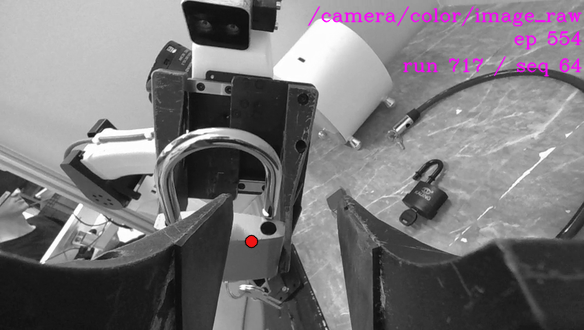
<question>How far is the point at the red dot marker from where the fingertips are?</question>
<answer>2.7 centimeters</answer>
